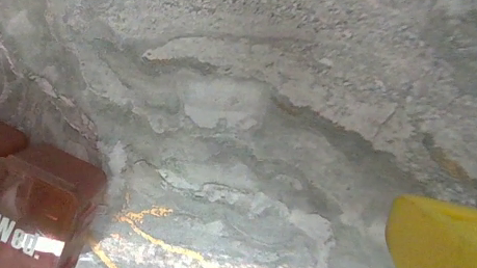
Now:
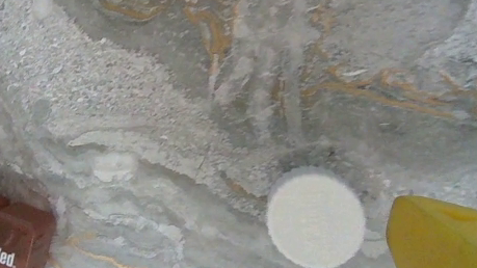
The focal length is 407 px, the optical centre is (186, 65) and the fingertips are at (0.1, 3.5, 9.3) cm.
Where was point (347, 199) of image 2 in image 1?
out of view
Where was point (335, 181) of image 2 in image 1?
out of view
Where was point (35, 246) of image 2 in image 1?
[78, 227]
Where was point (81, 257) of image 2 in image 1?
[144, 244]
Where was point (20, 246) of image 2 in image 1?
[49, 222]
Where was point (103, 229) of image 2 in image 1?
[188, 204]
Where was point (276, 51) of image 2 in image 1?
out of view
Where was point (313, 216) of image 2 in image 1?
out of view
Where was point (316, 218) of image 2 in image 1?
out of view
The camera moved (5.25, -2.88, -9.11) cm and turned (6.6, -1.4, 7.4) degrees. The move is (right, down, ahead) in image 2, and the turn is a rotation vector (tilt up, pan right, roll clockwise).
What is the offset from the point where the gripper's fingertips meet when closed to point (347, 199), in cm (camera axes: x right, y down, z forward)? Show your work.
In image 1: out of view, so can't triangulate
Estimated depth ≈ 17.3 cm
Right of the camera = (x - centre x) * depth / focal length = (347 - 186) * 17.3 / 407 = 6.8 cm
Down from the camera = (y - centre y) * depth / focal length = (199 - 65) * 17.3 / 407 = 5.7 cm
From the fingertips = (right, down, depth) - fingertips = (6.8, 5.7, 17.3) - (0.1, 3.5, 9.3) = (6.7, 2.2, 8.0) cm
Between the fingers? no
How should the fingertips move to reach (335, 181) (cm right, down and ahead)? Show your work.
In image 1: out of view, so can't triangulate
Estimated depth ≈ 17.4 cm
Right of the camera = (x - centre x) * depth / focal length = (335 - 186) * 17.4 / 407 = 6.4 cm
Down from the camera = (y - centre y) * depth / focal length = (181 - 65) * 17.4 / 407 = 5.0 cm
From the fingertips = (right, down, depth) - fingertips = (6.4, 5.0, 17.4) - (0.1, 3.5, 9.3) = (6.3, 1.5, 8.1) cm
Between the fingers? no
